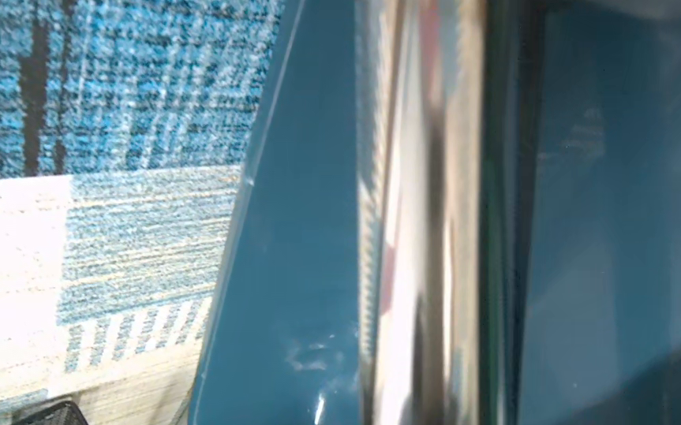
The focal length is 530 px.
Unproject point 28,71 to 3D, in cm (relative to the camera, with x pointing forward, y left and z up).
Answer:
(19.2, 9.5, 4.0)

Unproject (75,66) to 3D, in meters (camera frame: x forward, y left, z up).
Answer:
(0.197, 0.084, 0.043)

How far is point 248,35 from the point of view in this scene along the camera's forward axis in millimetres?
213

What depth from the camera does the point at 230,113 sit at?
0.799 ft

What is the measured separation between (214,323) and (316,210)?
0.063 meters

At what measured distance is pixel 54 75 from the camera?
197 millimetres

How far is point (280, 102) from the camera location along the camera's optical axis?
0.526 ft

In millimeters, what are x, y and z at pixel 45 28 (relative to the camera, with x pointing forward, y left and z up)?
(182, 85, 50)

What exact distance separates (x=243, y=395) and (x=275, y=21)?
155 millimetres

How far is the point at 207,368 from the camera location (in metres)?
0.235

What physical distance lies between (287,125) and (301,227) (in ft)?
0.138

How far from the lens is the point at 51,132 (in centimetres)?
21.6

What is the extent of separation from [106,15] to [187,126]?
0.198ft

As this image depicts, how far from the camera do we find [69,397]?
16.61 inches

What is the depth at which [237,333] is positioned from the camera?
226mm

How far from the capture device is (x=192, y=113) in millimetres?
236

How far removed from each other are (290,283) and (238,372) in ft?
0.182
